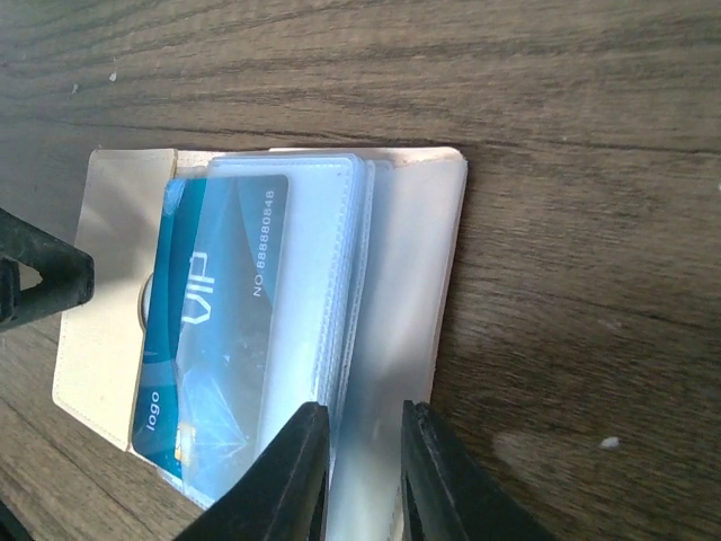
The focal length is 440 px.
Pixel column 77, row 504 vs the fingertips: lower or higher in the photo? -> Pixel column 77, row 504 is lower in the photo.
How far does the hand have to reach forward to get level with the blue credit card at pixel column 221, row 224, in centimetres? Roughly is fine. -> The blue credit card at pixel column 221, row 224 lies ahead of the gripper tips, along the gripper axis, by 4 cm.
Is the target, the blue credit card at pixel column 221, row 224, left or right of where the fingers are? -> With the gripper as reference, the blue credit card at pixel column 221, row 224 sits to the left.
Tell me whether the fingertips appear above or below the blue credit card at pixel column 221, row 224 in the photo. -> In the photo, the fingertips are below the blue credit card at pixel column 221, row 224.
